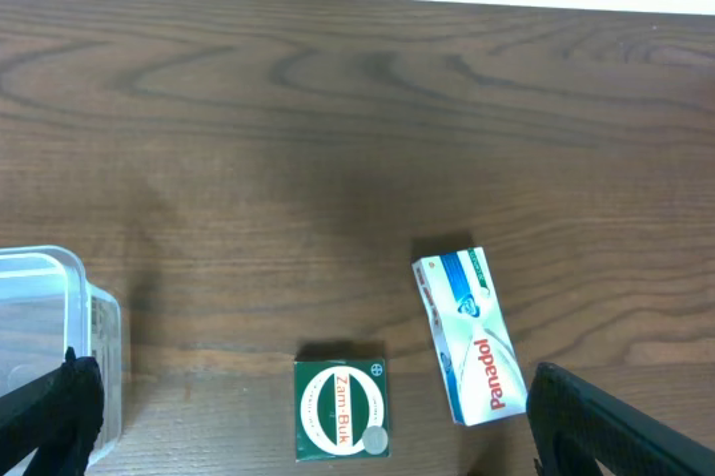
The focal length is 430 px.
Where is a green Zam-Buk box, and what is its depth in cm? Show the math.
Position in the image: (340, 386)
Opposite edges: (296, 411), (388, 408)
Span in the image = sqrt((388 - 296)^2 + (411 - 408)^2) = 92 px
Physical span: about 6.2 cm
Distance from the camera = focal length * physical span / span in the image = 430 * 6.2 / 92 = 29.0 cm
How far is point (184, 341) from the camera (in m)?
0.31
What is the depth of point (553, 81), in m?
0.41
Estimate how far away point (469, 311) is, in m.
0.31
